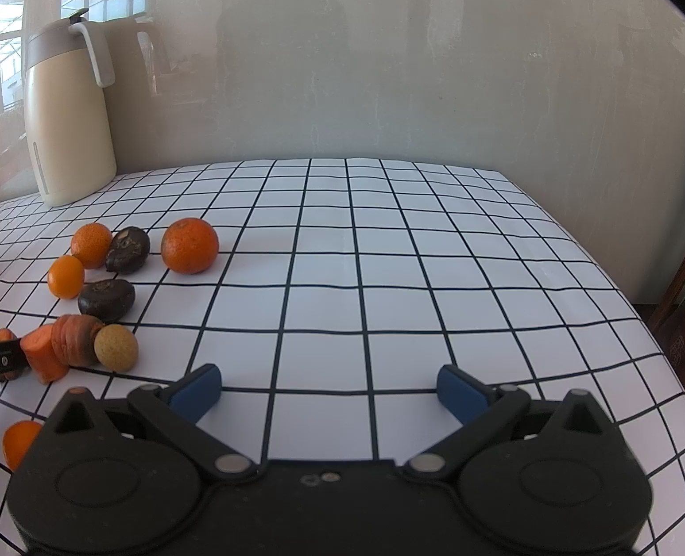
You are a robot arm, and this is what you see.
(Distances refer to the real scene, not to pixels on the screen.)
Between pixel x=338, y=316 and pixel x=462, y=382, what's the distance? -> Roughly 9.7 cm in a straight line.
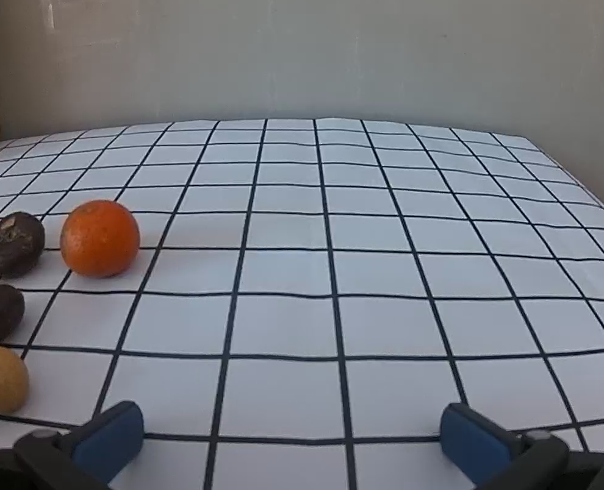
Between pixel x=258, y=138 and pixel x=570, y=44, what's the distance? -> Roughly 35.6 cm in a straight line.
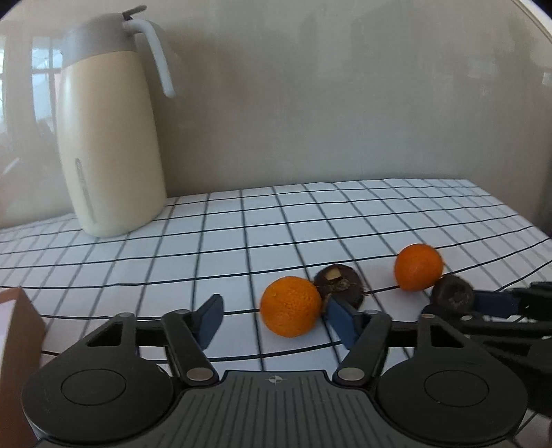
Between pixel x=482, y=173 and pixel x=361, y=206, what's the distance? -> Roughly 40.6 cm in a straight line.
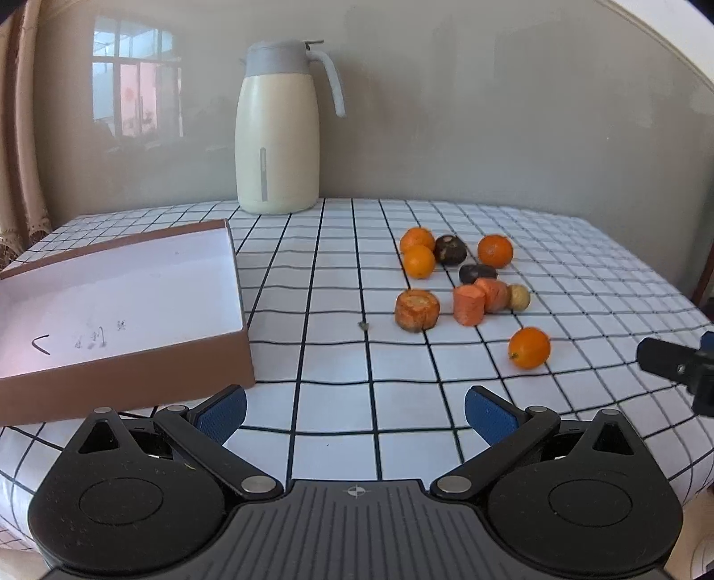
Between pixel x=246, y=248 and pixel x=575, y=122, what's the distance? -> Roughly 66.9 cm in a straight line.
